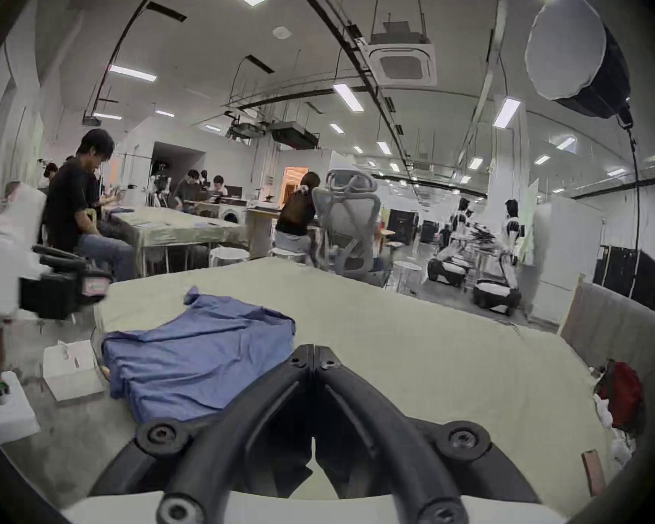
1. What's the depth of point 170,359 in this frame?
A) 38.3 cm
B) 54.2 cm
A
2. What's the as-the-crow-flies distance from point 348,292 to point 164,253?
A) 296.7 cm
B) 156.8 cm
B
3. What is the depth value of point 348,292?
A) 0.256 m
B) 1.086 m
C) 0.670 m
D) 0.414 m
B
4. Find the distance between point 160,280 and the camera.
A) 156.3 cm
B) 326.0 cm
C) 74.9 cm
C
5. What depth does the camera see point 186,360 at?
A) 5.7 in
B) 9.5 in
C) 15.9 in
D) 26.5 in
C
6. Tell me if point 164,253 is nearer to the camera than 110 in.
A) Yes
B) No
A
